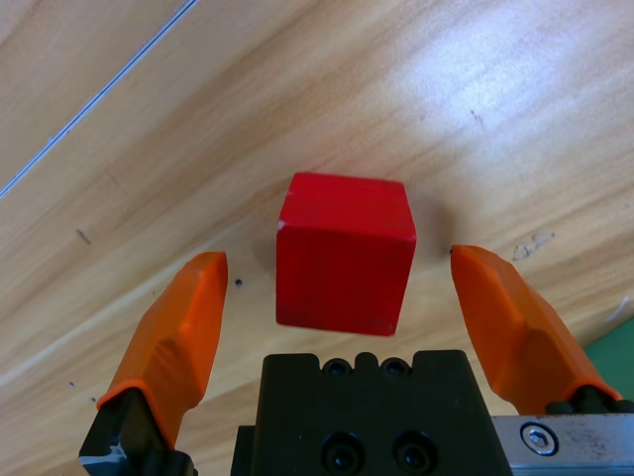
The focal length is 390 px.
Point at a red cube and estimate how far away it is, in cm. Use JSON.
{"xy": [345, 254], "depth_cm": 11.4}
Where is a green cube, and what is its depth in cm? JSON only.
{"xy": [616, 349], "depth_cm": 16.4}
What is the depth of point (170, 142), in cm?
14.2
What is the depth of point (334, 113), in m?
0.13
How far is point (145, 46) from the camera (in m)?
0.13
